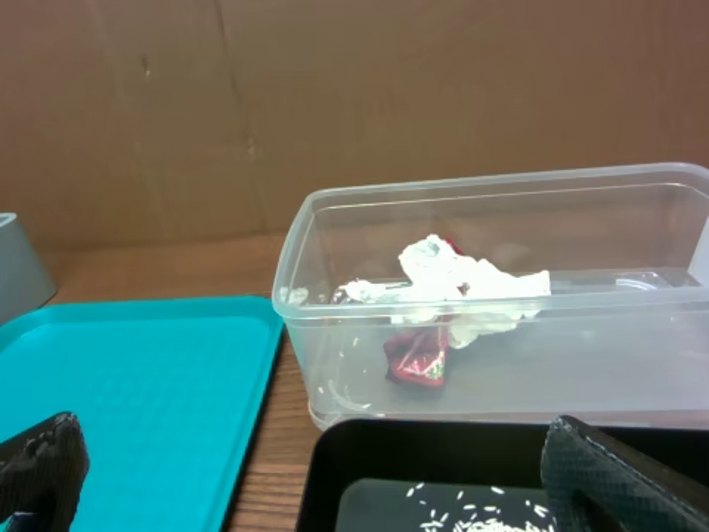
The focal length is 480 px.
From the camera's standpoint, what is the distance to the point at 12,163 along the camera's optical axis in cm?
59.8

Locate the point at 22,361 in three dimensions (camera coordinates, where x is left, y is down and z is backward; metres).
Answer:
(0.317, 0.091, -0.429)

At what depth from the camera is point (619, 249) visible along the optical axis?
17.02 inches

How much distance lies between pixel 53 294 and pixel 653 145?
0.728 metres

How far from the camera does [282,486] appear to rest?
29.1cm

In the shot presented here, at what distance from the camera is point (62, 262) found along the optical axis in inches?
25.01

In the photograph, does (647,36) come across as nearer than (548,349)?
No

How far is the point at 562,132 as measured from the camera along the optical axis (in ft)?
1.864

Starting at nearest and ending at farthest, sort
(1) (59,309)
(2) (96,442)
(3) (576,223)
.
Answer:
(2) (96,442) → (3) (576,223) → (1) (59,309)

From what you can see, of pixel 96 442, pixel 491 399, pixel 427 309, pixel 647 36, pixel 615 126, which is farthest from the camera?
pixel 615 126

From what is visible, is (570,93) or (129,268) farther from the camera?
(129,268)

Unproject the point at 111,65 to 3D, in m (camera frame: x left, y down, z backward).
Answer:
(0.285, -0.235, -0.535)

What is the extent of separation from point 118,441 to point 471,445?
0.244 meters

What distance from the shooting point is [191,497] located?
11.28 inches

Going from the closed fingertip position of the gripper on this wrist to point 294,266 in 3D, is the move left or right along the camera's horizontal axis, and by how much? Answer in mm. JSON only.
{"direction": "left", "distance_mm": 33}

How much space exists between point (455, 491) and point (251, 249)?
0.403 meters

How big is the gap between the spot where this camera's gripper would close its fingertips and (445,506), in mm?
210

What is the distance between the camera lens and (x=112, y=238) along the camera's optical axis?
2.141 ft

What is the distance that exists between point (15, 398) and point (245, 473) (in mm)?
234

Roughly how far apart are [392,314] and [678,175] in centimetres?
28.0

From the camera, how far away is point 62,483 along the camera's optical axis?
8.3 cm

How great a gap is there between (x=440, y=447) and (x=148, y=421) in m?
0.215

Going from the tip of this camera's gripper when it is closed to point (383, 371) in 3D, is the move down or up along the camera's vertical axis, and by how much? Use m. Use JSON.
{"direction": "down", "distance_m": 0.030}

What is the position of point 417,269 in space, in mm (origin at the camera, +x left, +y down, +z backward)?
(-54, 3, -430)

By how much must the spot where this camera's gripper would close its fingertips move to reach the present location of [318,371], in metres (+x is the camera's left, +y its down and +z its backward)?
(0.015, 0.032, -0.207)

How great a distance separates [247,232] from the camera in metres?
0.641

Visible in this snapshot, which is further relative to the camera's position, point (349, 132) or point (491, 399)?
point (349, 132)
